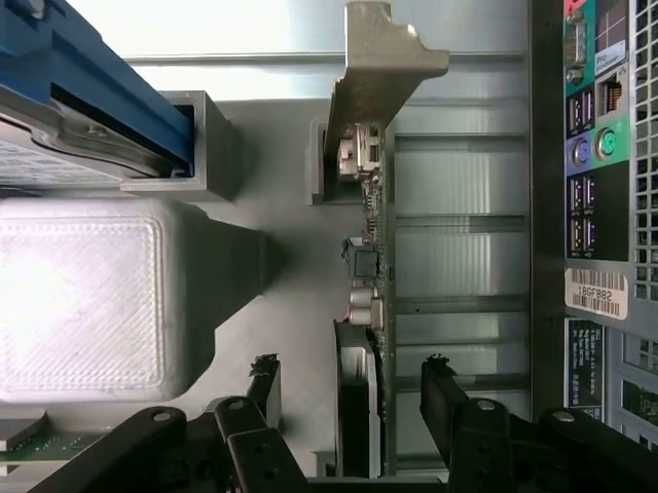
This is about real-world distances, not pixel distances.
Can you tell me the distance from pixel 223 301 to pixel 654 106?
151 millimetres

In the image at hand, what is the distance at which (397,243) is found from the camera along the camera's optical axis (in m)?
0.199

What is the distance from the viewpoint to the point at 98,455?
8.0 centimetres

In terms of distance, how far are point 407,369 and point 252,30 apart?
18.3 centimetres

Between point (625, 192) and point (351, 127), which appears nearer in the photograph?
point (351, 127)

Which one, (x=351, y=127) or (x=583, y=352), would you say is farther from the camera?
(x=583, y=352)

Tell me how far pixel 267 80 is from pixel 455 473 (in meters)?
0.182

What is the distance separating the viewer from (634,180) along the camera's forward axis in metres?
0.142

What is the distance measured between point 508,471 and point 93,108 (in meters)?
0.116

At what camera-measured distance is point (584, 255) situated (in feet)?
0.555

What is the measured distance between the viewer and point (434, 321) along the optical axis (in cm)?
20.0

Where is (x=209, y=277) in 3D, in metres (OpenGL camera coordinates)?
(-0.020, -0.005, -0.070)

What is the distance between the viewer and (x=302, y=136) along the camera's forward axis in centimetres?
19.3

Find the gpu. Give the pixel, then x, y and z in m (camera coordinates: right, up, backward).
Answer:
[373,257], at (0.014, -0.002, -0.120)

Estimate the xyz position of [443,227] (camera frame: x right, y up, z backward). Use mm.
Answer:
(57, 12, -198)

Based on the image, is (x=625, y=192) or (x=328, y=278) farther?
(x=328, y=278)

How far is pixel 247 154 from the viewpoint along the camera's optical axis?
193 mm

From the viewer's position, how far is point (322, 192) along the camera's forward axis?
154 mm
